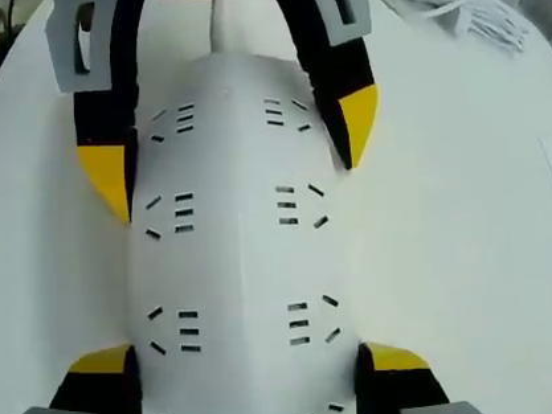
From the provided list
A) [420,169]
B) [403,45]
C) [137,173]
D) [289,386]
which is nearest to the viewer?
[289,386]

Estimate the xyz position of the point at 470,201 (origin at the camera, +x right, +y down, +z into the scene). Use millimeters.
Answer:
(129, -6, 153)

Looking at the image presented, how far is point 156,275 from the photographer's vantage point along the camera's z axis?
0.099m

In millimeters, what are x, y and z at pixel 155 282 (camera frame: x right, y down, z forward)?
(-46, 29, 98)

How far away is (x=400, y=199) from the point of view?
14.6 cm

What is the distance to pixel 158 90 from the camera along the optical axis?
0.504ft

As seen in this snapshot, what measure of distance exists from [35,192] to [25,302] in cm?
6.8

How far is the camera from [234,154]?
11.2cm

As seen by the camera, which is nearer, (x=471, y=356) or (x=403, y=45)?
(x=471, y=356)

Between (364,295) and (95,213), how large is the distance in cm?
14.4

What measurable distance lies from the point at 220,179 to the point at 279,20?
162 mm

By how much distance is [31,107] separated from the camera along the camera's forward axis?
14.5cm

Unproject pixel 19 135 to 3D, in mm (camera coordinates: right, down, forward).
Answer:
(-187, -60, 137)

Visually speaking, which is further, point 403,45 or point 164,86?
point 403,45

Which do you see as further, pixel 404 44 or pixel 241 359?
pixel 404 44

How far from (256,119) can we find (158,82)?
8.5 cm

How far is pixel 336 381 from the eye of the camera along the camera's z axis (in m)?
0.092

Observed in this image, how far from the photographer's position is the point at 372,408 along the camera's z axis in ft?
0.210

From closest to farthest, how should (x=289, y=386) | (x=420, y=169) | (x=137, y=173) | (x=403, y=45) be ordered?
1. (x=289, y=386)
2. (x=137, y=173)
3. (x=420, y=169)
4. (x=403, y=45)

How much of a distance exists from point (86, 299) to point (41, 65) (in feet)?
0.714

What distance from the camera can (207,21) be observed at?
0.181 meters

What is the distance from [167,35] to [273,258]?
0.611ft

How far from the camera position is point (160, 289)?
9.7cm
